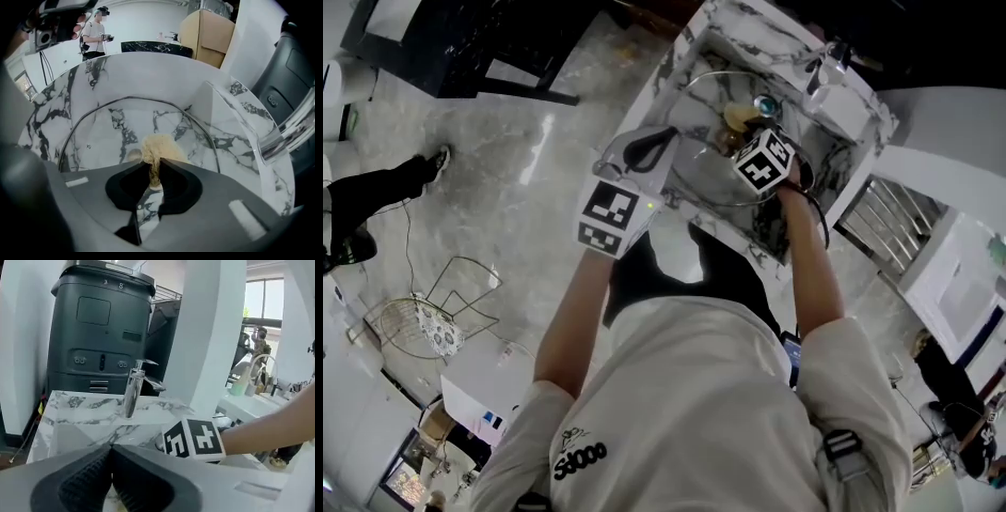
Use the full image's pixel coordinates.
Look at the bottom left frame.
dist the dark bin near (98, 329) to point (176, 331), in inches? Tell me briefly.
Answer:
The dark bin near (98, 329) and point (176, 331) sit about 16.0 in from each other.
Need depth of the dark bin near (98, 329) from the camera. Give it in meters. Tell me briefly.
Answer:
From where the picture was taken, the dark bin near (98, 329) is about 0.594 m away.
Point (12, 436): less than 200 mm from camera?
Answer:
Nope.
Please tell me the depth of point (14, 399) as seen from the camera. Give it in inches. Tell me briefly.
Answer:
In this image, the depth of point (14, 399) is roughly 16.8 in.
